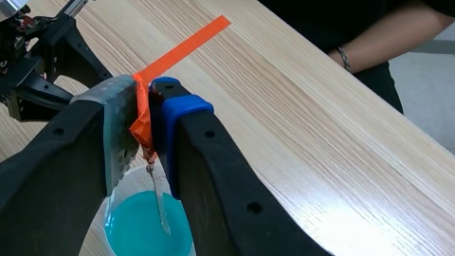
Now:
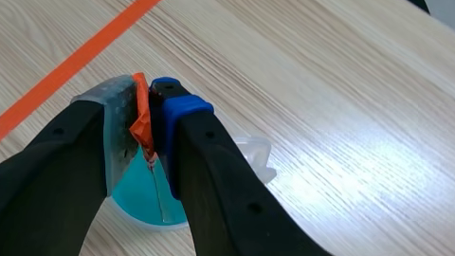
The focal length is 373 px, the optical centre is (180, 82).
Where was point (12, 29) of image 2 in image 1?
hidden
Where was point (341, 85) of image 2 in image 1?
[315, 163]
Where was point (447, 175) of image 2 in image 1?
[404, 253]
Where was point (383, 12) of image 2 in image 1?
[354, 102]
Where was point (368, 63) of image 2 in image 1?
[339, 145]
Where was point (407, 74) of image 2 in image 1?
[372, 158]
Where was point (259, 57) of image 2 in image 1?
[245, 131]
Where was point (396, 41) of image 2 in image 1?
[364, 128]
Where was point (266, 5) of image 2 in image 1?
[255, 86]
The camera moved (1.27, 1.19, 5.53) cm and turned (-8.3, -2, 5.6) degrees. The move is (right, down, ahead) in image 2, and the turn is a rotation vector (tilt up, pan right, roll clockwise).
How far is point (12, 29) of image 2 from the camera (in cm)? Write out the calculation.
In image 1: hidden, so can't triangulate
Estimated depth ≈ 40.0 cm
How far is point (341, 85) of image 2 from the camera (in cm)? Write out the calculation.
In image 1: (315, 163)
Lens distortion: small
Without the rotation = (315, 163) rotated by (8.3, 2, -5.6) degrees = (332, 95)
Disparity in y = 95 - 85 = 10 px
Pixels from centre = 95 - 82 = 13 px
Depth = (focal length × move down - pixels from centre × move ahead) / disparity = (373 × 1.19 - 13 × 5.53) / 10 = (443.87 - 71.89) / 10 = 371.98 / 10 = 37.2 cm
